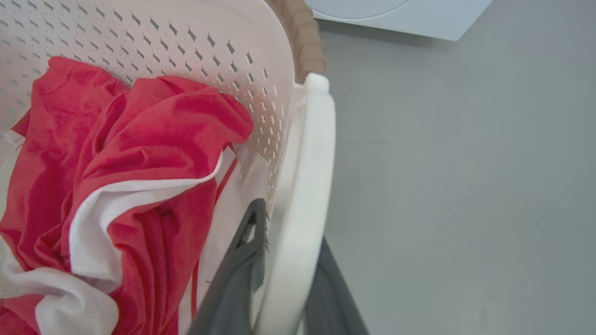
Q: Looking at this photo, what's the depth of the point at [4, 74]? Round it.
A: 20 centimetres
Q: what is distance between the point at [4, 74] and the point at [3, 105]
Round it.
A: 3 centimetres
Q: Is the point at [20, 65] nearer than 40 centimetres to the camera or not? Answer yes or no.
A: yes
Q: Could you estimate how far the point at [3, 105] is from the camera? Round it.
A: 20 centimetres
Q: Estimate the distance from the camera to the point at [12, 64]. Round it.
A: 19 centimetres
Q: Between the point at [63, 58] and the point at [7, 166], how far is it? Round it.
A: 12 centimetres
